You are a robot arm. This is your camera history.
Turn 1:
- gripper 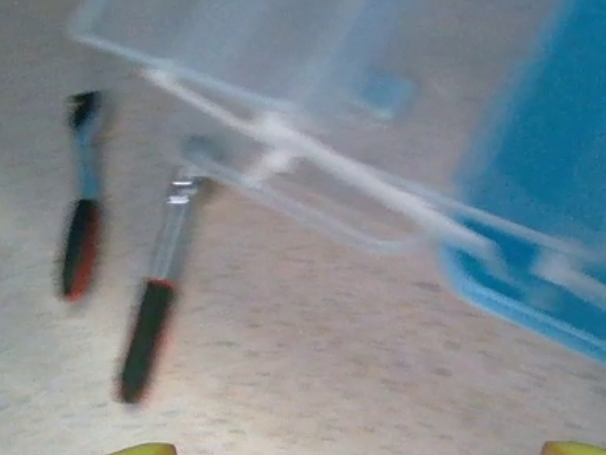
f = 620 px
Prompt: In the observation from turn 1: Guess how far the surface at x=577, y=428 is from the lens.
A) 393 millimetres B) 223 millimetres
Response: B) 223 millimetres

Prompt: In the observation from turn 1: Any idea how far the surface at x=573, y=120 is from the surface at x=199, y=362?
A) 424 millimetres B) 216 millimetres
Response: B) 216 millimetres

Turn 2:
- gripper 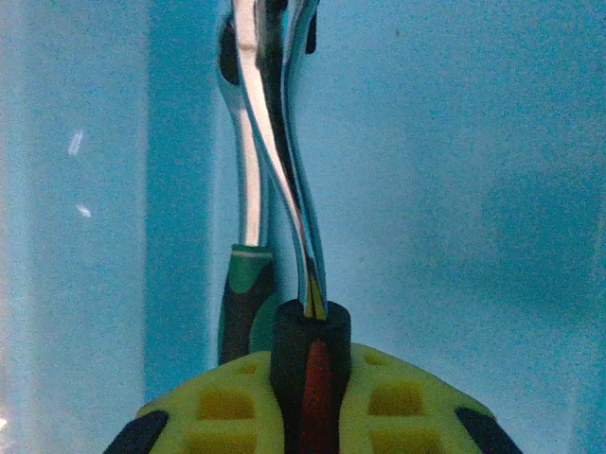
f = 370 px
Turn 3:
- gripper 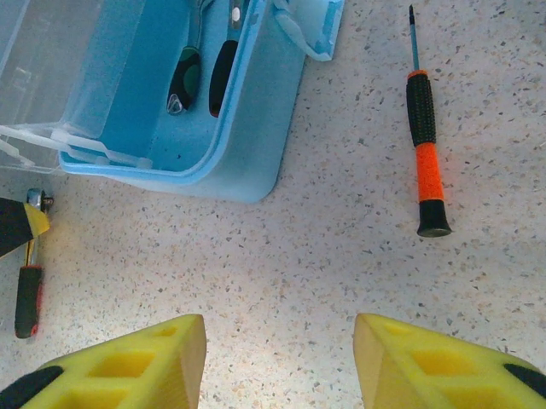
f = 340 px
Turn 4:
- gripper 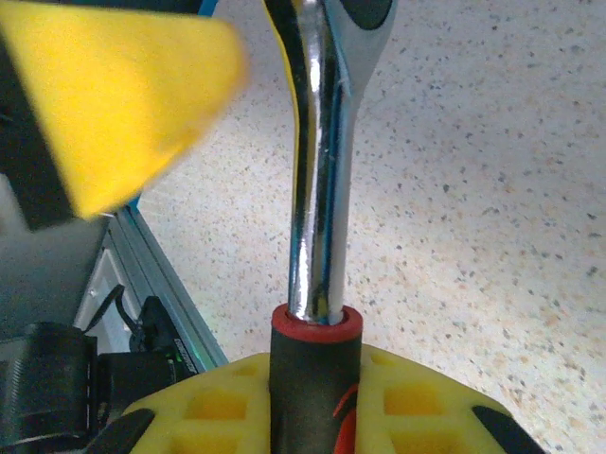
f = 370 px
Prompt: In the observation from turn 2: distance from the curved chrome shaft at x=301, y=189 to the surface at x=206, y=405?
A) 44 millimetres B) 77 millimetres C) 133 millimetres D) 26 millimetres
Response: A) 44 millimetres

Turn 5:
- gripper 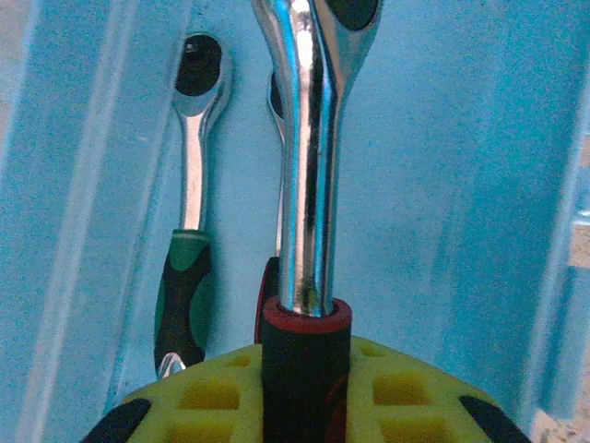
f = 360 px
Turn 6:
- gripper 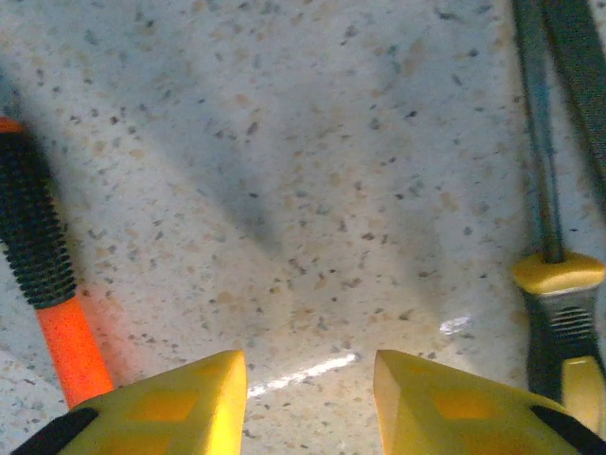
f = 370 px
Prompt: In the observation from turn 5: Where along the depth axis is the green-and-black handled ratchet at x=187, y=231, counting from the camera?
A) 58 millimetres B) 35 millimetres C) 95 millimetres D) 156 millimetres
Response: D) 156 millimetres

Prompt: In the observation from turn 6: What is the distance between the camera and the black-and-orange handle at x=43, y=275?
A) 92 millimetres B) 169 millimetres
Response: A) 92 millimetres

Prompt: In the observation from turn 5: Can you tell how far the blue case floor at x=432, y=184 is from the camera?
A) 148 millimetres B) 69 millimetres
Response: A) 148 millimetres

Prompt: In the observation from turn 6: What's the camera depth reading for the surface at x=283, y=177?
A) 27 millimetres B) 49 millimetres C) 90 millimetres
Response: C) 90 millimetres

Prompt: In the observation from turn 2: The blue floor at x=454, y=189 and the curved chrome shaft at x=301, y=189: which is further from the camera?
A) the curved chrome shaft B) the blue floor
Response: B) the blue floor

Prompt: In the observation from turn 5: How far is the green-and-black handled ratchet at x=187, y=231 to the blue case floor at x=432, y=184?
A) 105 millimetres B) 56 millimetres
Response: A) 105 millimetres

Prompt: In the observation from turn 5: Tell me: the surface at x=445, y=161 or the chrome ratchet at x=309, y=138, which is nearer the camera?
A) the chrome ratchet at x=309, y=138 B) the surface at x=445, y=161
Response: A) the chrome ratchet at x=309, y=138

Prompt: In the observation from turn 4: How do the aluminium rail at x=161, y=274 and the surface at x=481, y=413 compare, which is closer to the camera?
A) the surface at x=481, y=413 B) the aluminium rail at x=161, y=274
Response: A) the surface at x=481, y=413

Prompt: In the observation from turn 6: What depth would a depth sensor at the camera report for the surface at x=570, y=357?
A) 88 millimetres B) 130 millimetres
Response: A) 88 millimetres

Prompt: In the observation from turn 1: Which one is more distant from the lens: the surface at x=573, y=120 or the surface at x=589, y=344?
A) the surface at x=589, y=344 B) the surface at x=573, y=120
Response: B) the surface at x=573, y=120

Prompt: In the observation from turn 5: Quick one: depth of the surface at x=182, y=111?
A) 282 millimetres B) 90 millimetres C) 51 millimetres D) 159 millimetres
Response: D) 159 millimetres

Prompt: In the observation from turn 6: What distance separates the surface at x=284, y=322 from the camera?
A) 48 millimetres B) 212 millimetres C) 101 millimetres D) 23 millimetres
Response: C) 101 millimetres

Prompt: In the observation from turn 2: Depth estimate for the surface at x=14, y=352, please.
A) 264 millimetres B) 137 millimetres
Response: A) 264 millimetres

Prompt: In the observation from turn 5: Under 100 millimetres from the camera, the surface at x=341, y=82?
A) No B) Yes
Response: B) Yes

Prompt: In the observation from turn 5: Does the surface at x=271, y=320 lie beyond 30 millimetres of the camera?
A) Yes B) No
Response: A) Yes

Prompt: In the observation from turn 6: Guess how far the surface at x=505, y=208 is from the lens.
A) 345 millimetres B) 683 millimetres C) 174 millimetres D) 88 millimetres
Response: D) 88 millimetres

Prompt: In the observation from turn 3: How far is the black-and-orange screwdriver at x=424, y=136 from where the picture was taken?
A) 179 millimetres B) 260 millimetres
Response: A) 179 millimetres

